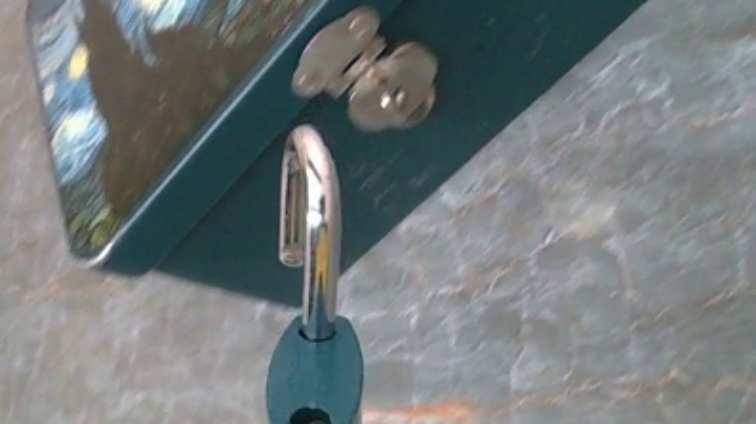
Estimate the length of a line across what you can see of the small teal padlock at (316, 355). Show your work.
Physical span ~ 1.1 cm
Endpoints: (273, 354), (362, 358)
Apparent span = sqrt((362 - 273)**2 + (358 - 354)**2) = 89 px
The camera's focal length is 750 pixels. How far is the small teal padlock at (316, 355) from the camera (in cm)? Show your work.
Depth = focal length * physical span / apparent span = 750 * 1.1 / 89 = 9.3 cm
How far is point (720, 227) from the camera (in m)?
0.157
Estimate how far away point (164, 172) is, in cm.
16.9
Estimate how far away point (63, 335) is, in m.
0.336
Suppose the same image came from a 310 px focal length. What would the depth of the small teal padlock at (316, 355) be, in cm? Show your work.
Depth = focal length * physical span / apparent span = 310 * 1.1 / 89 = 3.8 cm
